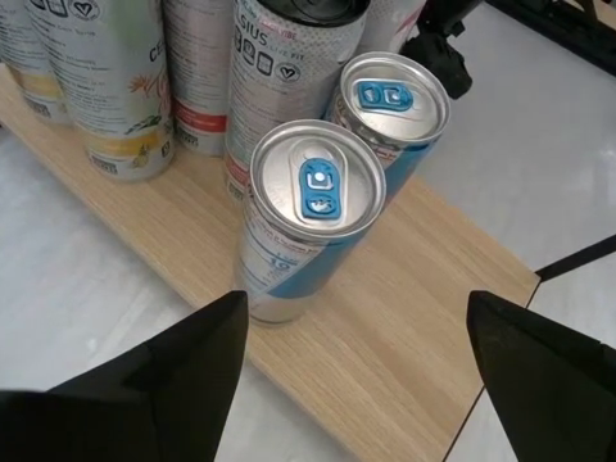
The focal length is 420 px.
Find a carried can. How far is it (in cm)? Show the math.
Position in the image: (392, 100)
Edge pixels: (340, 83), (429, 152)
Apparent size = sqrt((429 - 340)**2 + (152 - 83)**2) = 113 px
Physical size ~ 4.8 cm
Depth = focal length * physical size / apparent size = 420 * 4.8 / 113 = 17.8 cm
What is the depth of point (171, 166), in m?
0.289
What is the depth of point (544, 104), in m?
0.496
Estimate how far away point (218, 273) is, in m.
0.265
